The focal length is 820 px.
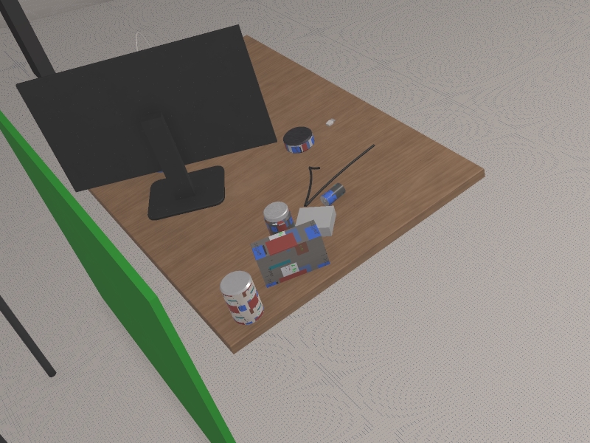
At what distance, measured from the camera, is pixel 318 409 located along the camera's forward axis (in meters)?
2.448

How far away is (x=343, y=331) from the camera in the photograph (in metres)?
2.643

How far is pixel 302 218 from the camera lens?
80.07 inches

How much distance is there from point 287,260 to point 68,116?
69.2cm

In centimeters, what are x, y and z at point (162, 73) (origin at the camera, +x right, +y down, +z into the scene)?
(-32.8, -36.6, 202.1)

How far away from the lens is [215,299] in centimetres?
194.9

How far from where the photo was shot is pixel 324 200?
207.9cm

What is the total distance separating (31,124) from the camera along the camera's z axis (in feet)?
13.599

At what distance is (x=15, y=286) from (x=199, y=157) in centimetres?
140.4

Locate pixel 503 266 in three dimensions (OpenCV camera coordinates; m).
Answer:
(0.684, 0.146, 2.678)

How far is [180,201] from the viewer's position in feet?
7.367

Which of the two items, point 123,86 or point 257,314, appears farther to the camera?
point 123,86

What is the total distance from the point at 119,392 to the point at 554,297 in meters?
1.431

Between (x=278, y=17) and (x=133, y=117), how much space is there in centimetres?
239.0

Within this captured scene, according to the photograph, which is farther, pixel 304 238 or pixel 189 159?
pixel 189 159

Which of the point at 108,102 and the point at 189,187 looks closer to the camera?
the point at 108,102

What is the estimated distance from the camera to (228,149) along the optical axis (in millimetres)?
2187
